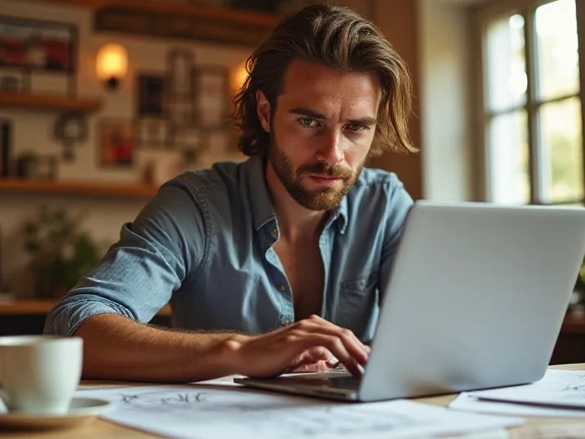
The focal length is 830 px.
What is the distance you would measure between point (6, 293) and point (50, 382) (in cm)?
380

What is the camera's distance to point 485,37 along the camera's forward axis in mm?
4068

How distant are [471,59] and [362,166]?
267 cm

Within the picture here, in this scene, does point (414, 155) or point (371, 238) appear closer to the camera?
point (371, 238)

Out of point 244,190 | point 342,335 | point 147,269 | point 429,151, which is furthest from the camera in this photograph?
point 429,151

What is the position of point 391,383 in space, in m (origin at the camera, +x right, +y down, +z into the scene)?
(0.11, 0.18, 0.93)

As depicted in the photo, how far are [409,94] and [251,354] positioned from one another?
1.02 m

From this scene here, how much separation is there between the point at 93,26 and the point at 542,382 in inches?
162

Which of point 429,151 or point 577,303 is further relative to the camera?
point 429,151

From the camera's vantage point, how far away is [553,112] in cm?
360

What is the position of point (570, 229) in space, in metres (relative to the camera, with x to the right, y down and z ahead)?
(0.34, 0.01, 1.01)

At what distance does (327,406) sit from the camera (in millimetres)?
889

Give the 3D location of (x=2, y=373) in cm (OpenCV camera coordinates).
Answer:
(-27, 15, 79)

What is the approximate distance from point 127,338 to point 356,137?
0.65 metres

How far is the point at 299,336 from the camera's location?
1045 mm

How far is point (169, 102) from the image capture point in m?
4.92

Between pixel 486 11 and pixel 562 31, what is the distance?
1.87 ft

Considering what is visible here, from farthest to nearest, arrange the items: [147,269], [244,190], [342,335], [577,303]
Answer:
[577,303], [244,190], [147,269], [342,335]

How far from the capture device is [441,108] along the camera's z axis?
410 cm

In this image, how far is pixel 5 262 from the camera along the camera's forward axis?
14.8 feet

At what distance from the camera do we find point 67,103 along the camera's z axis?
4523mm

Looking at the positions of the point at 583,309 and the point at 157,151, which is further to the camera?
the point at 157,151

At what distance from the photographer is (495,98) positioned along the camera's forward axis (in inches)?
159
